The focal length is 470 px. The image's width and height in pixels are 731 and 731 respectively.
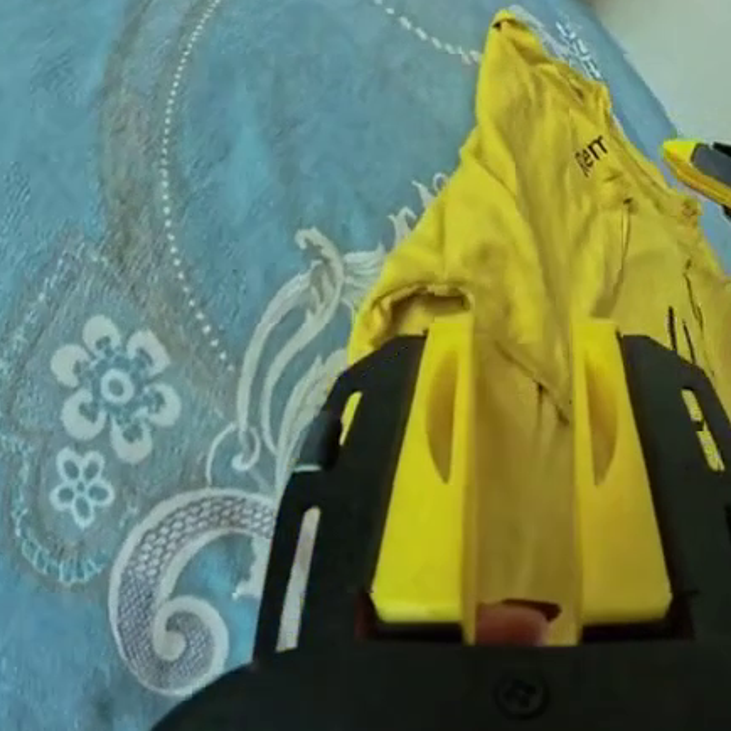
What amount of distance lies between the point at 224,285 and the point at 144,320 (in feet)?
0.129

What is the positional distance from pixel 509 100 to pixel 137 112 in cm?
31.0

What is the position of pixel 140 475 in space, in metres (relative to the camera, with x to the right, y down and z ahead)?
(-0.083, 0.039, 0.166)

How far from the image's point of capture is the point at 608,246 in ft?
1.330

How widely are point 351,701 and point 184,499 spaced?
137mm

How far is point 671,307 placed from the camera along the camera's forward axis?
1.566ft

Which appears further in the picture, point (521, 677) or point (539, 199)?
point (539, 199)

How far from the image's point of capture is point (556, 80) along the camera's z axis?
1.414 feet

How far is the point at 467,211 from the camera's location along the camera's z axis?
0.283 metres

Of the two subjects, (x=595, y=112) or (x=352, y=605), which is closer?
(x=352, y=605)

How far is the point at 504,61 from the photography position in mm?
385

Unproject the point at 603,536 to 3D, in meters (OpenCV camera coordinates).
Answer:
(0.035, 0.028, 0.065)

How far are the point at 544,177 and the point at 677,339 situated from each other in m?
0.270

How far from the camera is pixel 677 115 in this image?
2.626ft

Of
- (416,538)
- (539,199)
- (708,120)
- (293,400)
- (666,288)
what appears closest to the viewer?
(416,538)

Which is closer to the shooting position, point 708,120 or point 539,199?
point 539,199

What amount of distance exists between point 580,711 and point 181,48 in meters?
0.295

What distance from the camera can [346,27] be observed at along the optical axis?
29.2cm

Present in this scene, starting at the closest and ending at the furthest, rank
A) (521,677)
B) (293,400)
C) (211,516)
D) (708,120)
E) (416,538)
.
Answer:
(521,677), (416,538), (211,516), (293,400), (708,120)

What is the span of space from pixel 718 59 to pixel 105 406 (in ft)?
3.711

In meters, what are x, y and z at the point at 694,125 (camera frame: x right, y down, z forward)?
(0.706, -0.553, 0.799)

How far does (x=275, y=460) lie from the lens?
0.196 metres

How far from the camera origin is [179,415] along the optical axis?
0.181 metres
